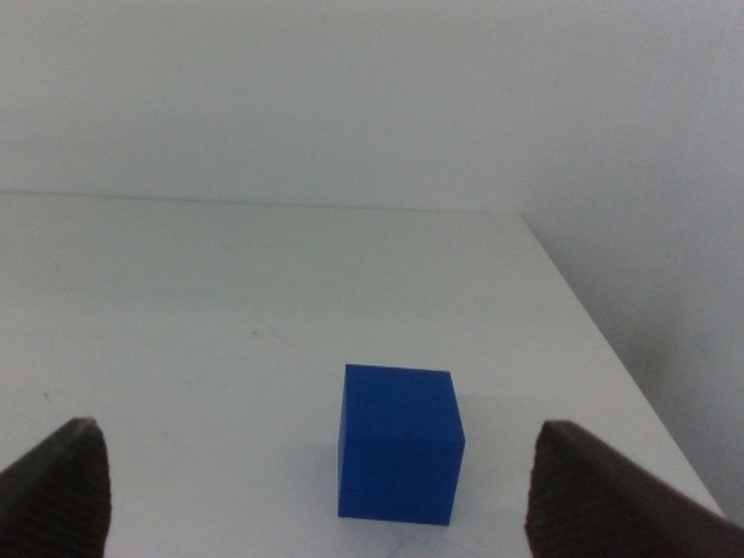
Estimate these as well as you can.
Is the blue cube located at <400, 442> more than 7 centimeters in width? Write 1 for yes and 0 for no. 0
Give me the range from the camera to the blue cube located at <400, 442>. 28.6 centimeters, roughly.
